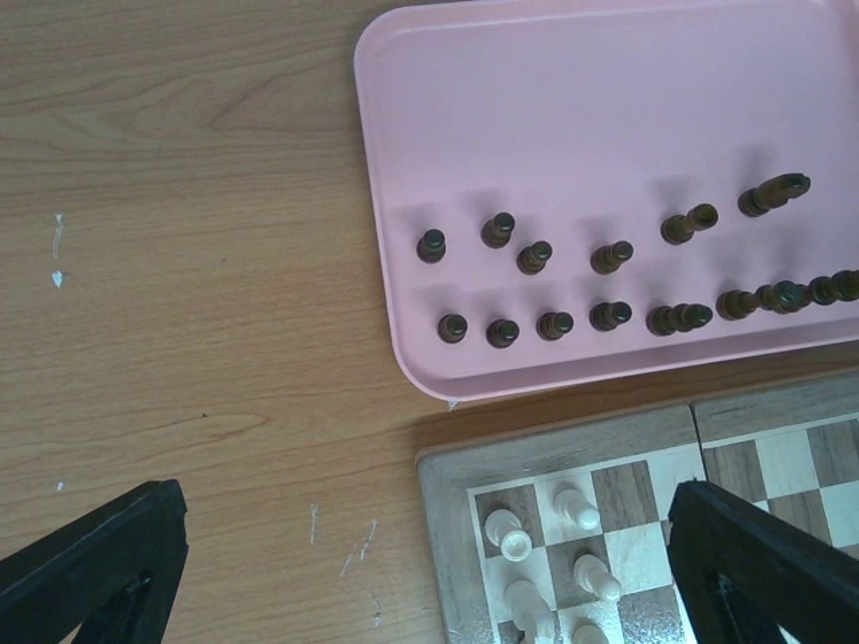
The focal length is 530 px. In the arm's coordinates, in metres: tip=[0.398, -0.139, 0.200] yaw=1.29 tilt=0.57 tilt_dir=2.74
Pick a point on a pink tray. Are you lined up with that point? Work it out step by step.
Pink tray: pixel (591, 108)
Going straight down, the gripper lands at: (400, 435)
Error right in the image: about 0.109 m
Error up in the image: about 0.186 m
Image right, in the arm's axes = (cos(yaw), sin(yaw)) = (cos(1.29), sin(1.29)) = (0.277, 0.961)
Image up, in the arm's axes = (-sin(yaw), cos(yaw)) = (-0.961, 0.277)
Move = error right * image right + error up * image up = 0.109 * (0.277, 0.961) + 0.186 * (-0.961, 0.277) = (-0.149, 0.156) m
Goal = tip + move = (0.398, -0.139) + (-0.149, 0.156) = (0.249, 0.017) m
Distance to move = sqrt((-0.149)^2 + 0.156^2) = 0.216 m
Lined up (within 0.02 m)? 0.216 >= 0.02, so no
